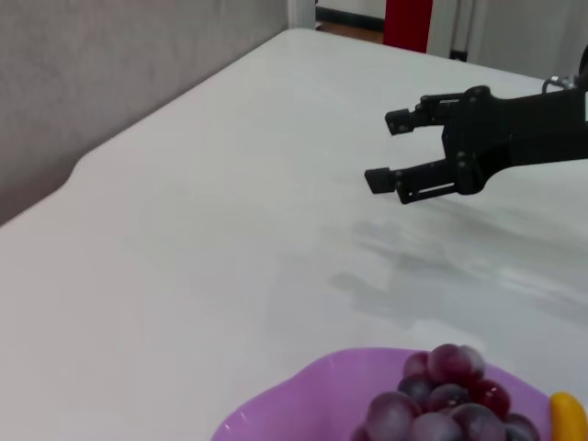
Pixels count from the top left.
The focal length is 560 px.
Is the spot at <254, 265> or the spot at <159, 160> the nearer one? The spot at <254, 265>.
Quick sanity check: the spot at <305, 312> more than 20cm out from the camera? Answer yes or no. Yes
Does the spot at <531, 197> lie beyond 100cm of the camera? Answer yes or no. No
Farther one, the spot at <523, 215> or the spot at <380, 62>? The spot at <380, 62> is more distant.
